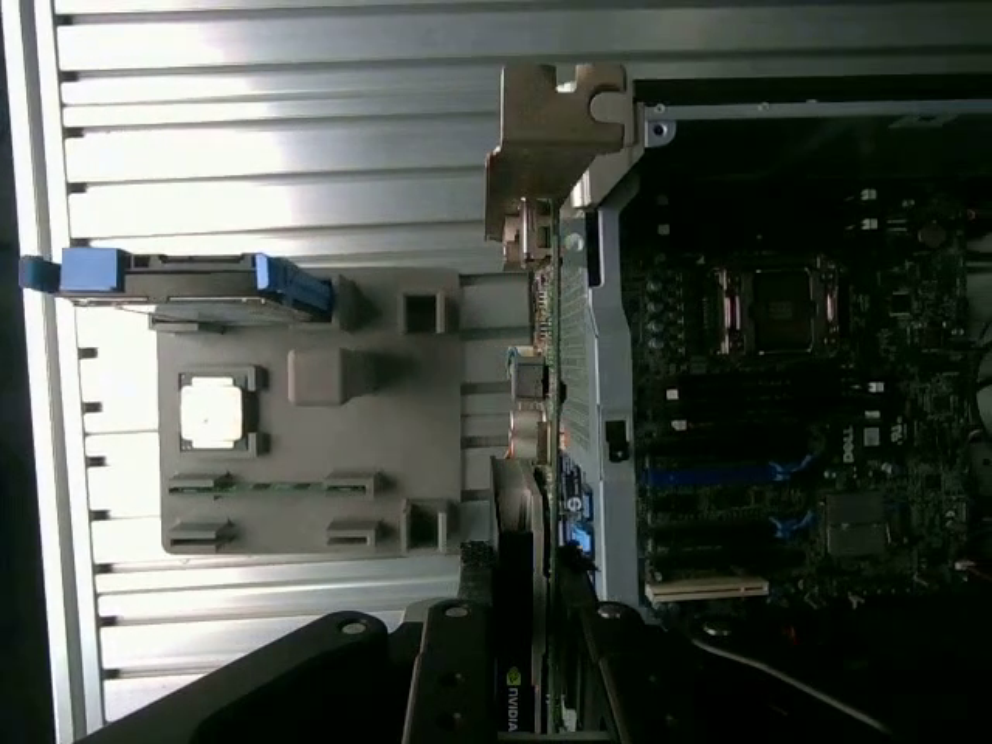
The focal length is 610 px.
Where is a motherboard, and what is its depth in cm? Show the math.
Pixel: (797, 310)
Opposite edges: (804, 183), (804, 603)
Size in pixels = 603 - 183 = 420 px
Real size ~ 30.6 cm
Depth = focal length * real size / size in pixels = 610 * 30.6 / 420 = 44.4 cm
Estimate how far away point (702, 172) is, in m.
0.41
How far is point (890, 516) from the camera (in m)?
0.45
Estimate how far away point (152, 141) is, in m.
0.45
